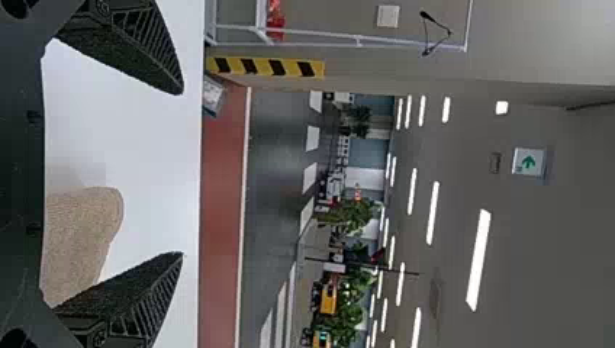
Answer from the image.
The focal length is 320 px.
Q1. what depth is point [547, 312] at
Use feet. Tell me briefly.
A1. Point [547, 312] has a depth from the camera of 8.1 feet.

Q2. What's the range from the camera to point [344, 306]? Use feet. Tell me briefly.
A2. In this image, the depth of point [344, 306] is roughly 34.4 feet.

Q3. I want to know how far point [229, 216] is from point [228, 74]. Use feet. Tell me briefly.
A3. The Euclidean distance from point [229, 216] to point [228, 74] measures 4.4 feet.

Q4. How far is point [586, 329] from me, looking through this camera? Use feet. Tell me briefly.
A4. Measured from the camera, point [586, 329] is 6.8 feet away.

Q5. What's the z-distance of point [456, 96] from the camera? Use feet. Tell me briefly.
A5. In this image, the depth of point [456, 96] is roughly 8.0 feet.

